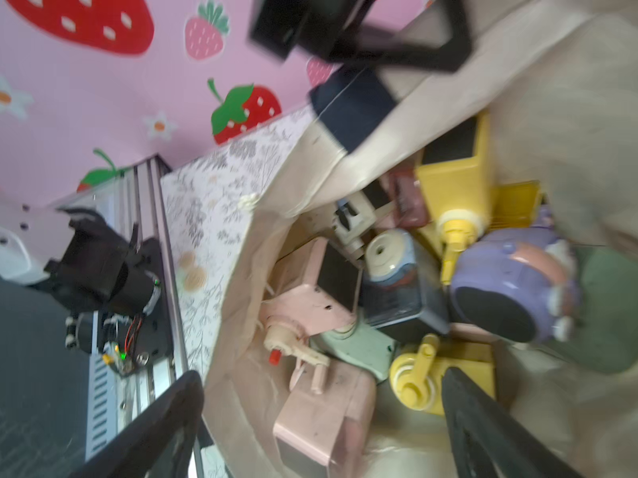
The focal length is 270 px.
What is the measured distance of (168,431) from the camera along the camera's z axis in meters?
0.08

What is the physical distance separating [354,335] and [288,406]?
0.267 ft

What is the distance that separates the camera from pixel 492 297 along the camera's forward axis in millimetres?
189

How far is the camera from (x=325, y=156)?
15.6 cm

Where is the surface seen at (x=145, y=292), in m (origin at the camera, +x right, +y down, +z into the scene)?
(-0.247, 0.071, 0.384)

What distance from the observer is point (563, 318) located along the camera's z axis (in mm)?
174

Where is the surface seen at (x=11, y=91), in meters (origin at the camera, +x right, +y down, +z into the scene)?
(-0.487, -0.217, 0.421)

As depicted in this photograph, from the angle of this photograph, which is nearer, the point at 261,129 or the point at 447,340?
the point at 447,340

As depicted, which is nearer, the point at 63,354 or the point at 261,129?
the point at 63,354

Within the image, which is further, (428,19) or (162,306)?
(162,306)

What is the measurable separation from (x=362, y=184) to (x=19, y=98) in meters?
0.60

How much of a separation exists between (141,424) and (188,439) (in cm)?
2.4

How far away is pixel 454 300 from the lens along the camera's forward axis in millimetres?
220

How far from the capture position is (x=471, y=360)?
0.23m

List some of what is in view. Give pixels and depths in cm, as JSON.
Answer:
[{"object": "purple sharpener", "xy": [509, 286], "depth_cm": 17.9}, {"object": "yellow sharpener", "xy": [427, 381], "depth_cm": 22.5}, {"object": "sage green sharpener", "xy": [356, 350], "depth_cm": 25.5}, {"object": "pink sharpener", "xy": [310, 286], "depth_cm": 19.8}]

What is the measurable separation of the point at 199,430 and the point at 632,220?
0.44m

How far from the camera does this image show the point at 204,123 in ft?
1.90

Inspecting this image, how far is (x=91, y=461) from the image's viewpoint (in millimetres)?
61
